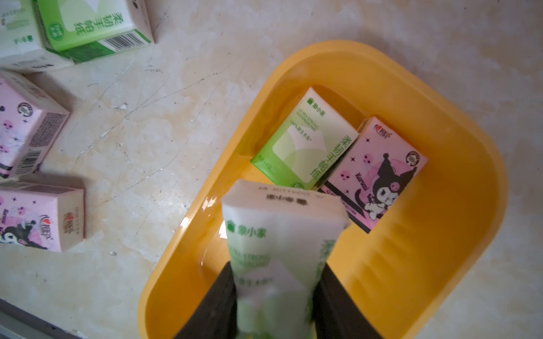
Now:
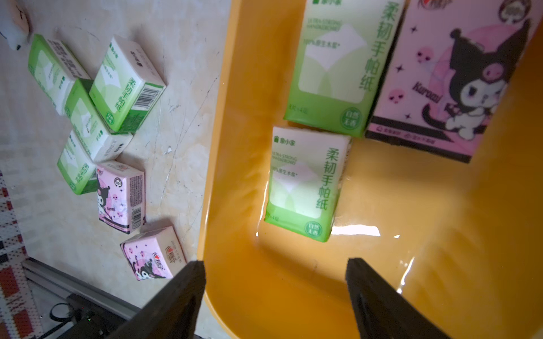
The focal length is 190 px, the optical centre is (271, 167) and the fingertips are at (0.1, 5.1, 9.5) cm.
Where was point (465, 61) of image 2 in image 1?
[385, 174]
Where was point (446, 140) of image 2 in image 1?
[362, 215]
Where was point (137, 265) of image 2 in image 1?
[2, 223]
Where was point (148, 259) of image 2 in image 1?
[29, 220]
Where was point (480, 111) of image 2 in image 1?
[383, 205]
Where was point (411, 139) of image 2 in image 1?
[344, 207]
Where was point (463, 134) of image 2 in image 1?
[371, 215]
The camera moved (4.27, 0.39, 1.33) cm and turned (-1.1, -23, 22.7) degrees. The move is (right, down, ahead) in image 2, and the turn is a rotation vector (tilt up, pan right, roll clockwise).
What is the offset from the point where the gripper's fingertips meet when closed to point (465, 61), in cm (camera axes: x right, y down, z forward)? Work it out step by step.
Same point in image 1: (385, 174)
Lens distortion: small
Without the rotation = (385, 174) rotated by (1.1, 23, -22.7) degrees = (519, 88)
Parallax in x = 519 - 465 = 54 px
Pixels from centre = 519 - 271 = 248 px
Depth = (focal length × move right - pixels from centre × move ahead) / parallax = (190 × 4.27 - 248 × 1.33) / 54 = (811.3 - 329.84) / 54 = 481.46 / 54 = 8.9 cm
Right of the camera ≈ 9.2 cm
Down from the camera ≈ -4.7 cm
Offset = (right, down, depth) - fingertips = (9.2, -4.7, 8.9) - (0.1, 5.1, 9.5) = (9.1, -9.8, -0.6) cm
If I closed now, would that point be between the fingertips? no
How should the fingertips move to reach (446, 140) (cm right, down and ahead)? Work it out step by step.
Same point in image 1: (362, 215)
Lens distortion: small
Without the rotation = (362, 215) rotated by (1.1, 23, -22.7) degrees = (502, 156)
Parallax in x = 502 - 446 = 56 px
Pixels from centre = 502 - 271 = 231 px
Depth = (focal length × move right - pixels from centre × move ahead) / parallax = (190 × 4.27 - 231 × 1.33) / 56 = (811.3 - 307.23) / 56 = 504.07 / 56 = 9.0 cm
Right of the camera = (x - centre x) × depth / focal length = (446 - 271) × 9.0 / 190 = 8.3 cm
Down from the camera = (y - centre y) × depth / focal length = (140 - 167) × 9.0 / 190 = -1.3 cm
Offset = (right, down, depth) - fingertips = (8.3, -1.3, 9.0) - (0.1, 5.1, 9.5) = (8.2, -6.4, -0.5) cm
If I closed now, would that point be between the fingertips? no
